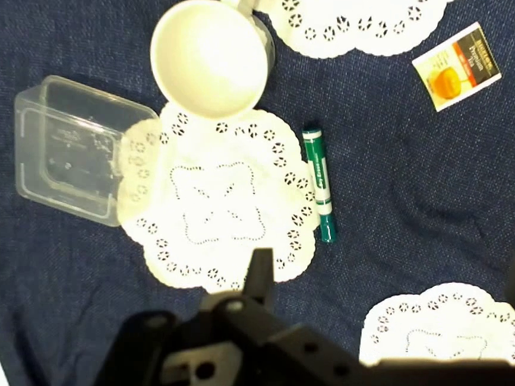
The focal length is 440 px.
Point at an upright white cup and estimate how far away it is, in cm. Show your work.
Location: (211, 60)
Edges: (150, 59), (268, 59)
Span in the image = 268 - 150 = 118 px
True span ≈ 9.7 cm
Depth = focal length · true span / span in the image = 440 · 9.7 / 118 = 36.2 cm
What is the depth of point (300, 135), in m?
0.46
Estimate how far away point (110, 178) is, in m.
0.44
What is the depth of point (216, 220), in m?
0.51
